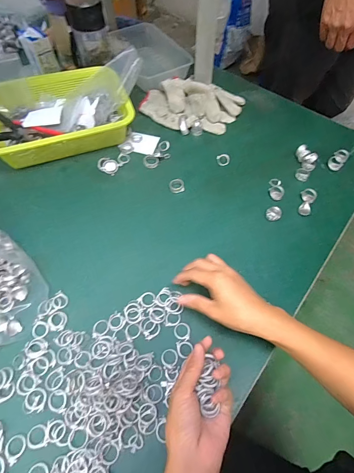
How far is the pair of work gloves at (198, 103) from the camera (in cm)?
66.8
